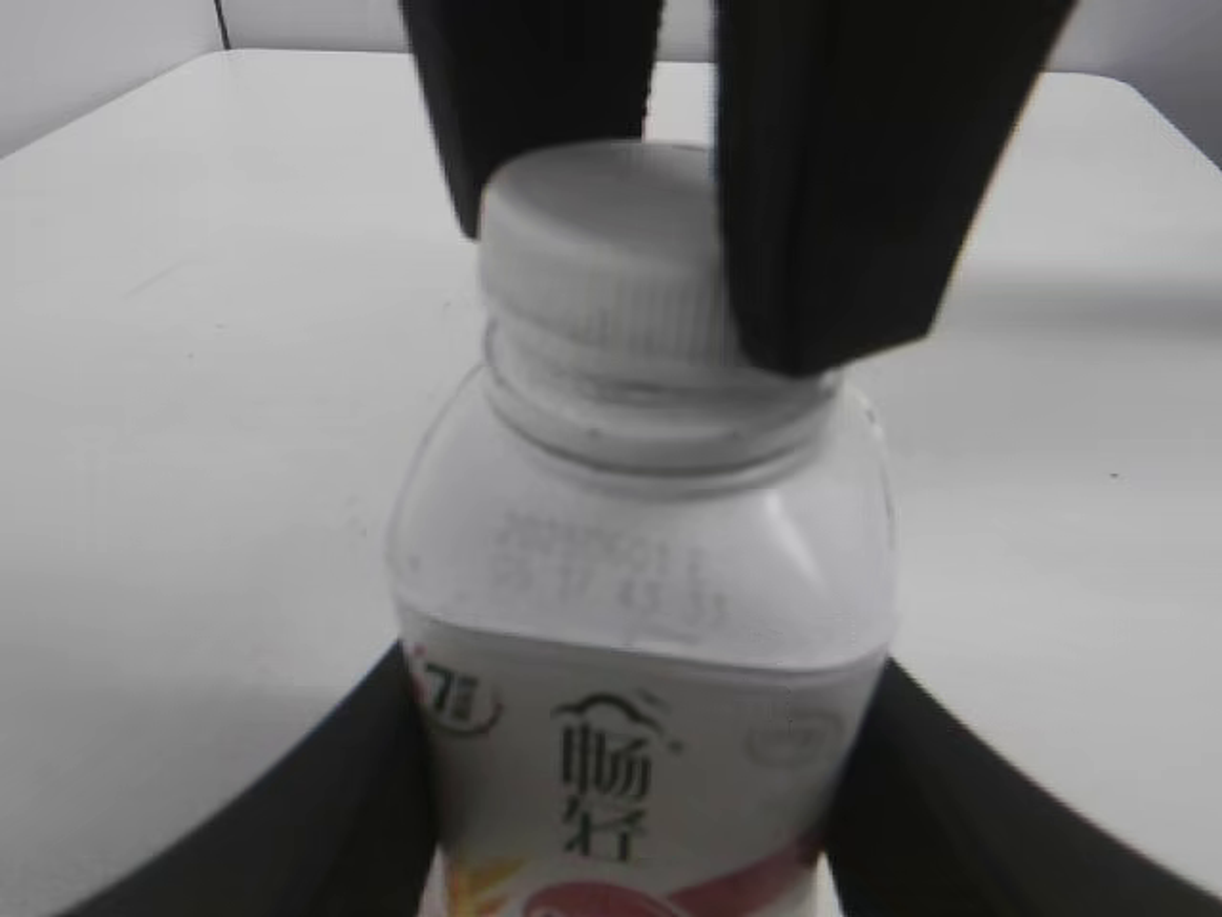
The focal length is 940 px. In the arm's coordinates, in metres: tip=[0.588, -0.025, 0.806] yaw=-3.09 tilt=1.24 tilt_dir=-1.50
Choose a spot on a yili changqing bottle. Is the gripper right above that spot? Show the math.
Yili changqing bottle: at (640, 633)
Where the gripper would land: (632, 704)
Error right in the image ~ 0.001 m
Error up in the image ~ -0.014 m (as if seen from straight overhead; perspective puts the point's pixel above the landing spot)
Image right, in the arm's axes = (cos(yaw), sin(yaw)) = (cos(-3.09), sin(-3.09)) = (-0.999, -0.052)
Image up, in the arm's axes = (-sin(yaw), cos(yaw)) = (0.052, -0.999)
Move = error right * image right + error up * image up = 0.001 * (-0.999, -0.052) + (-0.014) * (0.052, -0.999) = (-0.002, 0.014) m
Goal = tip + move = (0.588, -0.025) + (-0.002, 0.014) = (0.586, -0.011) m
Length of the move = sqrt((-0.002)**2 + 0.014**2) = 0.014 m
Lined up (within 0.02 m)? 0.014 < 0.02, so yes
